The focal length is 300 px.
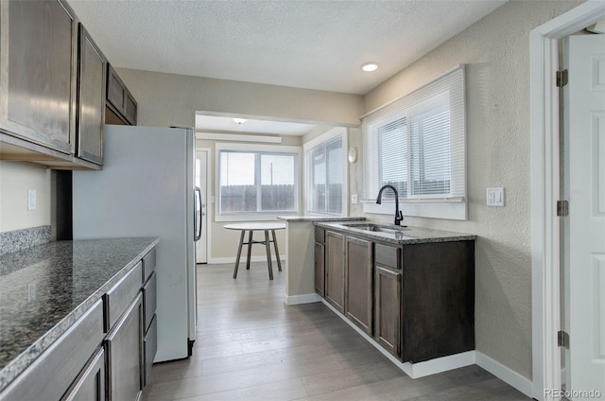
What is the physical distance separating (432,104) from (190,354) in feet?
9.01

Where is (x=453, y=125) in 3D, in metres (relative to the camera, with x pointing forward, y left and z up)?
(2.27, -1.14, 0.57)

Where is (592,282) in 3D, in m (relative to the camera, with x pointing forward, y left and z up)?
(1.63, -1.58, -0.45)

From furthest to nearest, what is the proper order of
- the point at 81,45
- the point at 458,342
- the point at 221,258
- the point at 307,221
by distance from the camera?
the point at 221,258 → the point at 307,221 → the point at 458,342 → the point at 81,45

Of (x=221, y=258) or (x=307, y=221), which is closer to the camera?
(x=307, y=221)

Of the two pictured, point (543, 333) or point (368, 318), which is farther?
point (368, 318)

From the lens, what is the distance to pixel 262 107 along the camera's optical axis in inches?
125

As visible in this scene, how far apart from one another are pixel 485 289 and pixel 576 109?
1200 mm

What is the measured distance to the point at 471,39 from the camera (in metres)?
2.14

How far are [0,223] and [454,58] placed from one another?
9.93ft

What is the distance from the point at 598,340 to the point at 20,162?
3.33 meters

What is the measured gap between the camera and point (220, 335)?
8.47 feet

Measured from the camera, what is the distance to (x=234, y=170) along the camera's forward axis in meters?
5.62

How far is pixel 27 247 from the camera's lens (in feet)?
5.55

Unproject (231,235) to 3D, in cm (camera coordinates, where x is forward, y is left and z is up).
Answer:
(555, 133, -64)

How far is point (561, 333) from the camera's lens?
1.70m

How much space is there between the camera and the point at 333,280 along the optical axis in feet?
9.70

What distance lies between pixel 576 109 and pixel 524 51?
452 millimetres

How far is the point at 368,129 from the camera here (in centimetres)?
343

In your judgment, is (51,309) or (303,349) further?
(303,349)

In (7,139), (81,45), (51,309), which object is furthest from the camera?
(81,45)

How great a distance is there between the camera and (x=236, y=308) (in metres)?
3.21

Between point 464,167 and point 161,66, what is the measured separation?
272 cm
